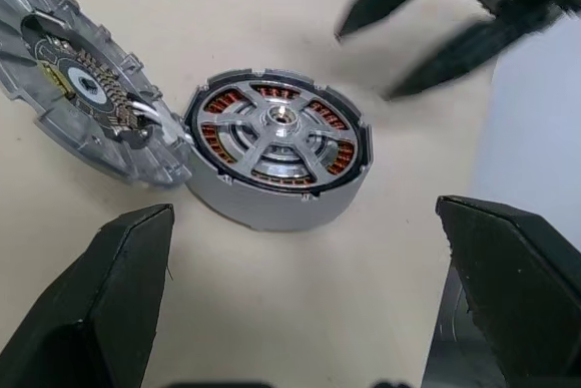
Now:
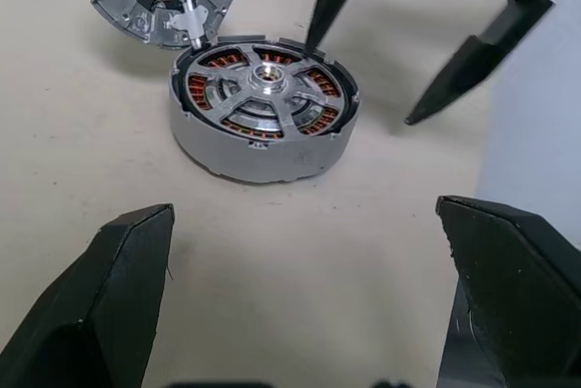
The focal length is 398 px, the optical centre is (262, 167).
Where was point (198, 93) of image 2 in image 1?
moved
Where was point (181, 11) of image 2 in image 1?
moved
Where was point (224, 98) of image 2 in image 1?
moved
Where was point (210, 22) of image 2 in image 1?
moved
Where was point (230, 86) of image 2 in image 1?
moved
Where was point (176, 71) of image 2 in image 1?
moved
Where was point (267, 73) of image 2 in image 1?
moved
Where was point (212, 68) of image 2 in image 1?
moved
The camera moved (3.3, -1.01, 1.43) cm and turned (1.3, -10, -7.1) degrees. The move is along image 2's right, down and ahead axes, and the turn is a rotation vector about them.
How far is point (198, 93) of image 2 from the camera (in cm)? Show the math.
In image 1: it moved, so can't triangulate
Depth ≈ 17.0 cm
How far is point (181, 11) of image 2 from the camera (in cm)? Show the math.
In image 1: it moved, so can't triangulate
Depth ≈ 18.7 cm
